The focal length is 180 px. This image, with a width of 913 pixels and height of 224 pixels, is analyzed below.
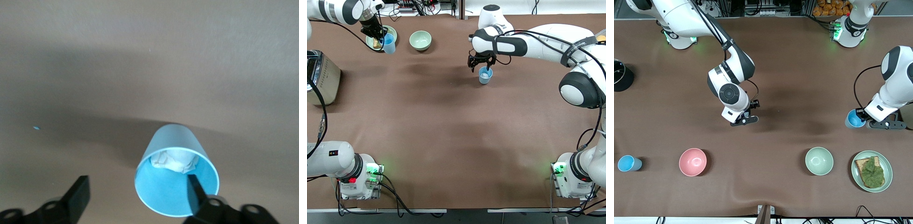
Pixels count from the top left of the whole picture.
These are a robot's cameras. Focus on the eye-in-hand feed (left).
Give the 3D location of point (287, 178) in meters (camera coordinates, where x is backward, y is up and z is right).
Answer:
(-0.241, -0.088, 0.184)

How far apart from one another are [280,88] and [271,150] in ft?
0.261

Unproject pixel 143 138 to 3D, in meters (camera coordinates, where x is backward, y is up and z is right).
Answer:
(-0.242, -0.034, -0.009)

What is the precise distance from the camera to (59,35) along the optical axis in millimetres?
210

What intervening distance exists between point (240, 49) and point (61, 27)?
0.672 ft

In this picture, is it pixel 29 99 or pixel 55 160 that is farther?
pixel 55 160

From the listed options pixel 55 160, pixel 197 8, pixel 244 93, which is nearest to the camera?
pixel 197 8

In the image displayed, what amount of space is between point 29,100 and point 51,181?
0.131 m

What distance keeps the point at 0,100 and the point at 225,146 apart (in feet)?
1.018

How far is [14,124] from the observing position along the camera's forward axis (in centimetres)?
25.5

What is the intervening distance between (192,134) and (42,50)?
210mm

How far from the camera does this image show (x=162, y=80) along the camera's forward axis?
0.710 ft

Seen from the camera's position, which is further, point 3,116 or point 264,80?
point 3,116

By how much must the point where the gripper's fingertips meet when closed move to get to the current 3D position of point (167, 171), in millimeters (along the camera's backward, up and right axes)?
(-60, -13, 32)

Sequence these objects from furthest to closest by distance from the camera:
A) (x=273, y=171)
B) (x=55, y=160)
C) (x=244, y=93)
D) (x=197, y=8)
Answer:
(x=55, y=160)
(x=273, y=171)
(x=244, y=93)
(x=197, y=8)

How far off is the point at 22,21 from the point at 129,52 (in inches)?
5.16

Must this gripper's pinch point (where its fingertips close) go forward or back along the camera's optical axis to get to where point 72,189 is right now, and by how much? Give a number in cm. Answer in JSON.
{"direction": "back", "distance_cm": 3.8}

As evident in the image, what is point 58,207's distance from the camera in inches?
4.13

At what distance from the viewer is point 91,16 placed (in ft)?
0.658

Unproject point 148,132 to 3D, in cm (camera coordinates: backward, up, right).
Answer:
(-23.9, -2.6, -0.3)

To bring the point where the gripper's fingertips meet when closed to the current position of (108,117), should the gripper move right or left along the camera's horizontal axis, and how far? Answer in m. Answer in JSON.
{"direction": "left", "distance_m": 0.044}

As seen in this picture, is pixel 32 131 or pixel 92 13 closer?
pixel 92 13

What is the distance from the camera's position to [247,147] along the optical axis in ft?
0.764

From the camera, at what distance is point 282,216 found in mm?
260

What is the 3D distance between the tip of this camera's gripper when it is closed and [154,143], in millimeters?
39

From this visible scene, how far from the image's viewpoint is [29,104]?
242mm

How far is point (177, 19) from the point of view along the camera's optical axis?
0.638ft
